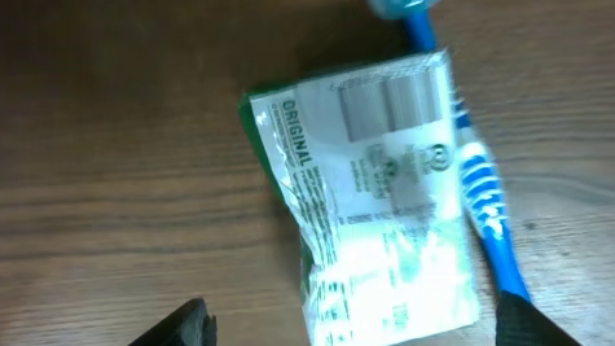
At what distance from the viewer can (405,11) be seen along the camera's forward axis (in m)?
0.117

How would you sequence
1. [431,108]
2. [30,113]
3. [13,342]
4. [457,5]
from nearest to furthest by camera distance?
1. [431,108]
2. [457,5]
3. [30,113]
4. [13,342]

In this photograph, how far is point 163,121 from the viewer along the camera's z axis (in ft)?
0.473

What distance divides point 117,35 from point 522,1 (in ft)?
0.419

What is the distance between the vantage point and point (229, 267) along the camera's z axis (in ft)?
0.516

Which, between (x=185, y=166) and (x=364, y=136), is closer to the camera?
(x=364, y=136)

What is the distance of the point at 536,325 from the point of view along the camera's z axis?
2.88 inches

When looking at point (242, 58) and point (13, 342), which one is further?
point (13, 342)

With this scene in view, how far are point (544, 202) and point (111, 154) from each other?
151 mm

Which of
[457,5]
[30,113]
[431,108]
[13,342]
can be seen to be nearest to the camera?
[431,108]

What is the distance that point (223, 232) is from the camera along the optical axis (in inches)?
6.05

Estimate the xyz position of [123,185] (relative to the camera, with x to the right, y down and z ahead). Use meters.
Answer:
(-0.064, 0.004, 0.152)

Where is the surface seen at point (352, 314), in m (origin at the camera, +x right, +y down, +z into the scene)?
(0.014, 0.042, 0.124)

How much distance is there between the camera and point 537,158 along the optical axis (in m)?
0.136

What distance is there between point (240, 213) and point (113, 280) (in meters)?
0.057

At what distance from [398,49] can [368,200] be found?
5.1cm

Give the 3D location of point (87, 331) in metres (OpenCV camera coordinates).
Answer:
(-0.086, 0.062, 0.170)

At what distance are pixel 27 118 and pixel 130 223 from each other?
0.049 meters

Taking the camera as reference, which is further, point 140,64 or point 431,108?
point 140,64

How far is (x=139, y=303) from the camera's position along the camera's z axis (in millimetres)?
165

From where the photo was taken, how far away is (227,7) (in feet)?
0.434

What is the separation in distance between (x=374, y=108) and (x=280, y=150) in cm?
2.7

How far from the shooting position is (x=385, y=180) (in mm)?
111
